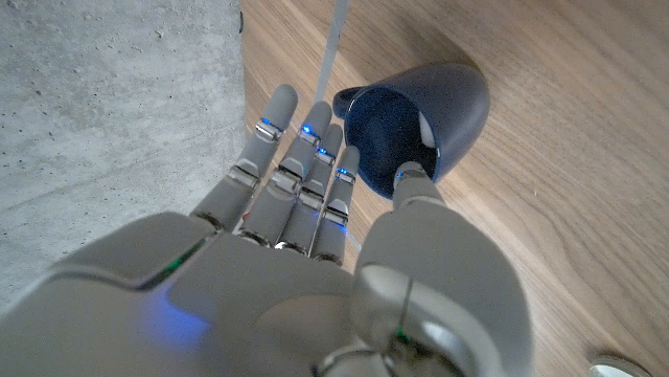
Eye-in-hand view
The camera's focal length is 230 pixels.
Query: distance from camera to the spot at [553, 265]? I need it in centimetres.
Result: 21.2 centimetres
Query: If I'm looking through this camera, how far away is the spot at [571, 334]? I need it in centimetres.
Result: 22.8 centimetres
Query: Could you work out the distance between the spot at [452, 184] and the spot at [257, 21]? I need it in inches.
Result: 15.1 inches
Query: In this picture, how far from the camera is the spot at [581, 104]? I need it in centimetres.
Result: 15.5 centimetres
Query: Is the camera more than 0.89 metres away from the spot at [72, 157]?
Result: No
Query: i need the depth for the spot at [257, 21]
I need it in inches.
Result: 15.1 inches
